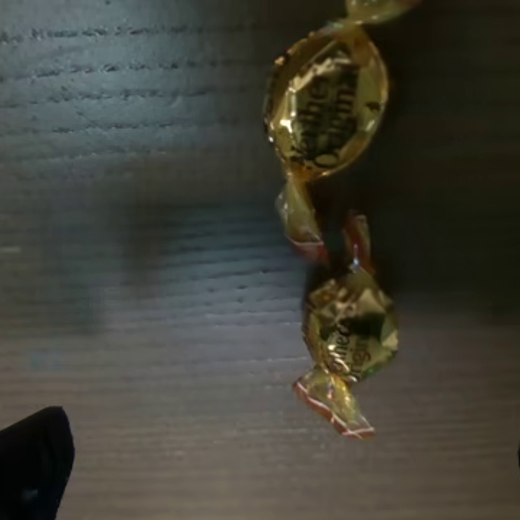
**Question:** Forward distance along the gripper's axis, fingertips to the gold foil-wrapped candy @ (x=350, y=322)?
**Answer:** 0.5 in

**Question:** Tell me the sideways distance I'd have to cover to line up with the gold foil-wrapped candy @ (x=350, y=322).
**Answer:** 0.4 in right

